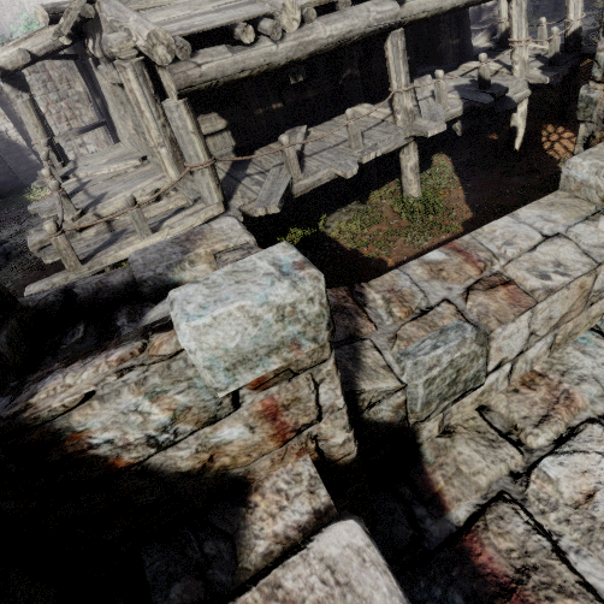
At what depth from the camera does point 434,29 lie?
34.0 ft

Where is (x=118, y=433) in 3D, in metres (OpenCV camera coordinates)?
(-0.54, 0.39, 1.22)

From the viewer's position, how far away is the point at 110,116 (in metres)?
13.3

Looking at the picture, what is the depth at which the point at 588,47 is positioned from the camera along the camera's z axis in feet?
32.9

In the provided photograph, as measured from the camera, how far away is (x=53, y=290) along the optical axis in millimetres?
2109

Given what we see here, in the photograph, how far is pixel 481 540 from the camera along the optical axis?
233 centimetres

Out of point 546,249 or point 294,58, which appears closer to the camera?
point 546,249

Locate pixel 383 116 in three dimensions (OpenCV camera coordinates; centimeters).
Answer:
(192, -436, 874)

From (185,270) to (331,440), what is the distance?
3.65 ft

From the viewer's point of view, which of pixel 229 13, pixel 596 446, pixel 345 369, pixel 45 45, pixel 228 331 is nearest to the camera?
pixel 228 331

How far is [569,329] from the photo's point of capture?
3037 mm

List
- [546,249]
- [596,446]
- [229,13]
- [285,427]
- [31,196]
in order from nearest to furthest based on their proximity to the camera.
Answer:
[285,427]
[596,446]
[546,249]
[229,13]
[31,196]

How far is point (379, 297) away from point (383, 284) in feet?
0.41

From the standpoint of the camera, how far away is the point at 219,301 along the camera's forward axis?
120cm

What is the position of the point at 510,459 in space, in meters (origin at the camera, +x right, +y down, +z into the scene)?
(1.47, 1.10, 2.62)

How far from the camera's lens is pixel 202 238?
2.22 metres

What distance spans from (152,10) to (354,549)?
27.8ft

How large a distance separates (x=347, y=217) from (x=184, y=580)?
940cm

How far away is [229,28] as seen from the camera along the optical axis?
627cm

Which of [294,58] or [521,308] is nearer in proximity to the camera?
[521,308]

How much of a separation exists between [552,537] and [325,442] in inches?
66.5

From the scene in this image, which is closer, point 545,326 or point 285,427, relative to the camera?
point 285,427

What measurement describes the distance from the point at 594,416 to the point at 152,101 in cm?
834
